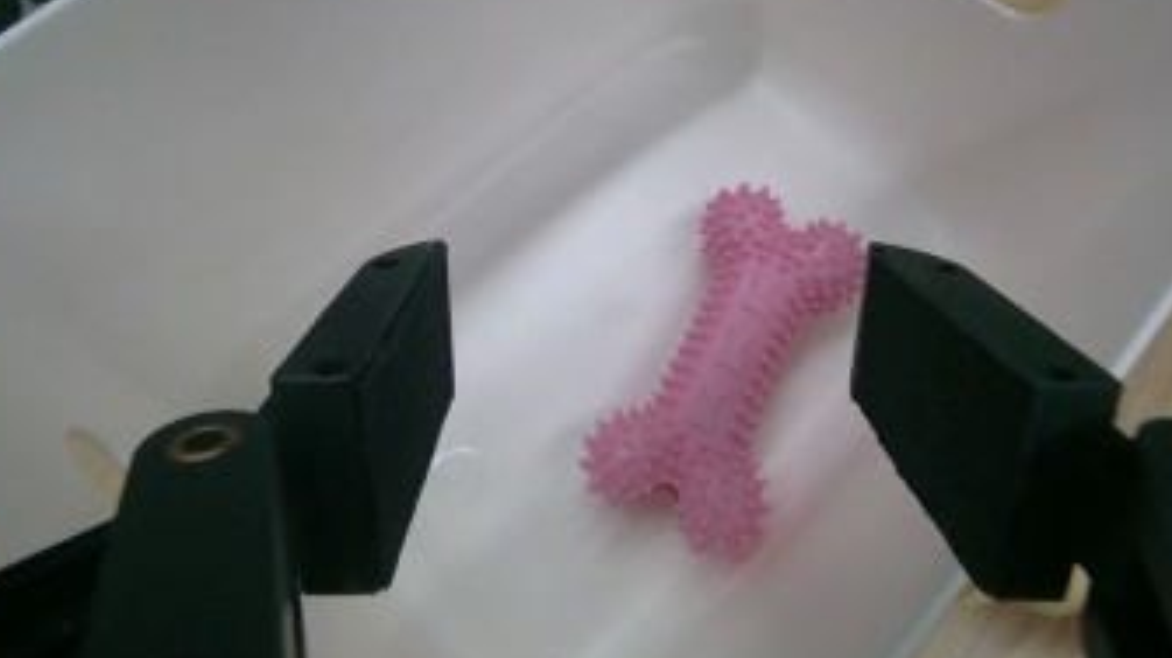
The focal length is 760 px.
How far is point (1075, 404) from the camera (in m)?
0.068
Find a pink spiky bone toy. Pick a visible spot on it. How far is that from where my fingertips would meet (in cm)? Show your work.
Where the fingertips would meet: at (645, 306), depth ~ 11.4 cm
Pink spiky bone toy: at (669, 442), depth ~ 22.4 cm
Forward = object depth - fingertip depth = 22.4 - 11.4 = 11.0 cm
Right of the fingertips ~ 1.7 cm
Down from the fingertips ~ 4.7 cm
Straight-line distance = sqrt(forward**2 + right**2 + down**2) = sqrt(11.0**2 + 1.7**2 + 4.7**2) = 12.1 cm
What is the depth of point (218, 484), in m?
0.062
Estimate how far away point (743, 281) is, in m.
0.242
